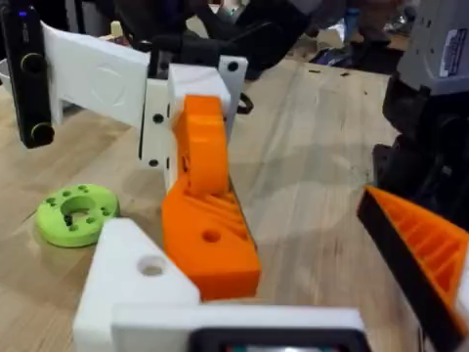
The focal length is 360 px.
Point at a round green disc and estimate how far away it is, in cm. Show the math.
Location: (76, 209)
Edge pixels: (36, 215), (117, 215)
Apparent size = 117 − 36 = 81 px
True size ≈ 8.6 cm
Depth = focal length × true size / apparent size = 360 × 8.6 / 81 = 38.2 cm
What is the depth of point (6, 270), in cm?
34.7
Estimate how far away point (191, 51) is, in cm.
23.1
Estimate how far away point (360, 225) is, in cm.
42.4
